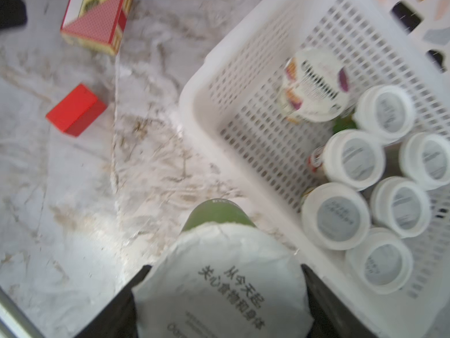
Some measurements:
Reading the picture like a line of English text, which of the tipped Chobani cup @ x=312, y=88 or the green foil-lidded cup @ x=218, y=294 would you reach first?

the green foil-lidded cup

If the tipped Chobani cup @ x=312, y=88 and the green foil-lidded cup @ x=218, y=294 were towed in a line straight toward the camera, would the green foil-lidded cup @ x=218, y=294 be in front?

yes

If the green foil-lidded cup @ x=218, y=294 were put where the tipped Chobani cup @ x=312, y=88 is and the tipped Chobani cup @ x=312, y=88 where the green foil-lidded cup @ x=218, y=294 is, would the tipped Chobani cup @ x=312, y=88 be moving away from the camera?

no

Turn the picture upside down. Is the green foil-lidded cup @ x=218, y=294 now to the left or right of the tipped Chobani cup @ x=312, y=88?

right

